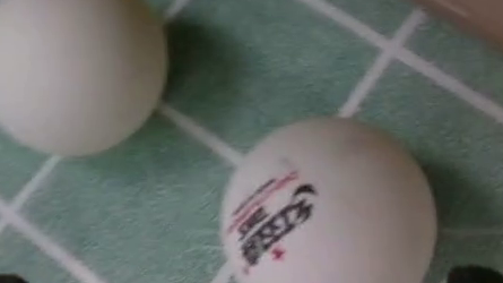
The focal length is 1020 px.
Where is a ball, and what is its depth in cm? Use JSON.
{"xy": [329, 214], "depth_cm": 17.5}
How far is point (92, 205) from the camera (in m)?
0.226
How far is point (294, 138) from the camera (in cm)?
18.4
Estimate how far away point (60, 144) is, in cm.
21.1
